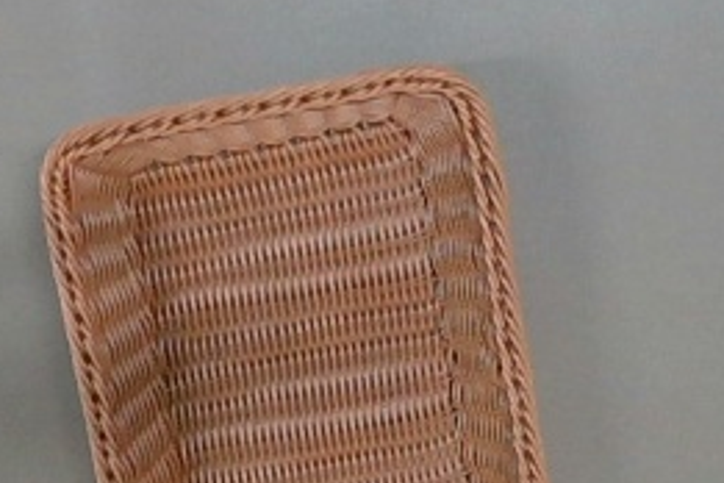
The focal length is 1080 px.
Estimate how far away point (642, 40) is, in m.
0.613
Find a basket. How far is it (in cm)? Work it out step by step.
Position in the image: (281, 262)
Opposite edges: (89, 428), (524, 353)
Apparent span = √((524 - 89)² + (428 - 353)²) = 441 px
Real span ≈ 23.9 cm
Distance = focal length × real span / apparent span = 1080 × 23.9 / 441 = 58.5 cm
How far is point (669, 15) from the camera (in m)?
0.611
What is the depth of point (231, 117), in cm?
57.7
